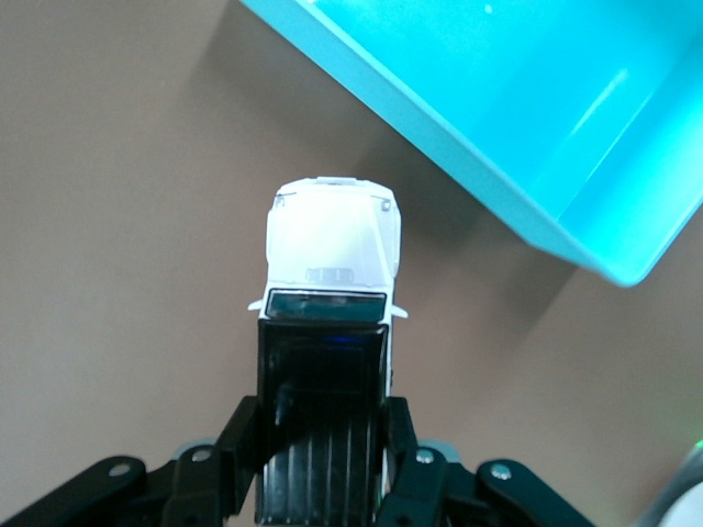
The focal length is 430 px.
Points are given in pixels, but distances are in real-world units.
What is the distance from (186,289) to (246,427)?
19.8cm

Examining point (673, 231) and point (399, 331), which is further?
point (399, 331)

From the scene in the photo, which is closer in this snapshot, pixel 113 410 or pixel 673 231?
pixel 673 231

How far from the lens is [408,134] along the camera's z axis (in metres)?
0.302

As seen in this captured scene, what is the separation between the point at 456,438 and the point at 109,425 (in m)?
0.282

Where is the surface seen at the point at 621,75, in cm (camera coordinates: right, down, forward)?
(21.6, -15.4, 34.0)

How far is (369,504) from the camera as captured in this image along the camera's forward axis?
134 mm

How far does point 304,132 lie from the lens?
0.997 feet

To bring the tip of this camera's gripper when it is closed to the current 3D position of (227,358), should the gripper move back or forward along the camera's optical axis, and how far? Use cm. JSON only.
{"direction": "forward", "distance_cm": 16.0}

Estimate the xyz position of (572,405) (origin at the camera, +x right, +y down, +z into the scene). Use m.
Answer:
(0.202, 0.130, 0.390)

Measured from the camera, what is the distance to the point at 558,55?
0.327 m

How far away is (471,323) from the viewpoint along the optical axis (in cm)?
35.6

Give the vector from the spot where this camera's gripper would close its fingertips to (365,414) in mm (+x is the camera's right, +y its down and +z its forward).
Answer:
(14, -13, -32)

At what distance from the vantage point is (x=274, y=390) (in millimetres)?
133

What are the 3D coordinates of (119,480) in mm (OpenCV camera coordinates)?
(-58, 53, 103)

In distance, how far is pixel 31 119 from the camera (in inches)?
10.71

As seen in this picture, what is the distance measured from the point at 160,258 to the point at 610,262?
0.999 feet

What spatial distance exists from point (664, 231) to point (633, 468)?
285 mm

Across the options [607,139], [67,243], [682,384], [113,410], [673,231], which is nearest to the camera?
[673,231]

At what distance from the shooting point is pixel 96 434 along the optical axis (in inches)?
12.46

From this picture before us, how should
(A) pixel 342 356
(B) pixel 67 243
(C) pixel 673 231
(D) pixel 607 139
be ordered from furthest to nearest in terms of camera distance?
(D) pixel 607 139, (B) pixel 67 243, (C) pixel 673 231, (A) pixel 342 356

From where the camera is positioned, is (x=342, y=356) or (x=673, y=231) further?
(x=673, y=231)

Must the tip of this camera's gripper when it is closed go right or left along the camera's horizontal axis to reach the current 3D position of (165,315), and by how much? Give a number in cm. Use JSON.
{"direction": "left", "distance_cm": 12.7}

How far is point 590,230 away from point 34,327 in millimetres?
408

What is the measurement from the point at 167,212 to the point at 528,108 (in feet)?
0.930

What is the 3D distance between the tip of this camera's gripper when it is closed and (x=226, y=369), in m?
0.184

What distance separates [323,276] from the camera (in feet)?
0.470
